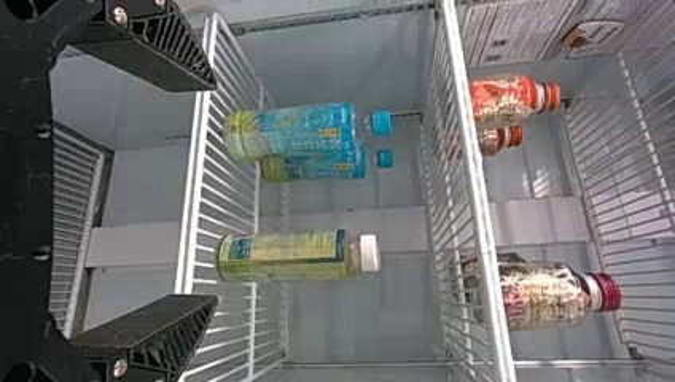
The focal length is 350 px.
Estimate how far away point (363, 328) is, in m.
0.631
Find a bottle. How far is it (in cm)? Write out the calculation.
Pixel: (317, 255)
Edge pixels: (216, 259), (377, 252)
Span in the image = √((377 - 216)² + (259 - 252)²) = 161 px
Actual span ≈ 18.8 cm
Distance = focal length × actual span / span in the image = 350 × 18.8 / 161 = 40.9 cm
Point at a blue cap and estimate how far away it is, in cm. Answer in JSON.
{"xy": [381, 115], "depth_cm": 42.6}
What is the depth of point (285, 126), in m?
0.422
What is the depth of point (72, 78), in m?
0.553
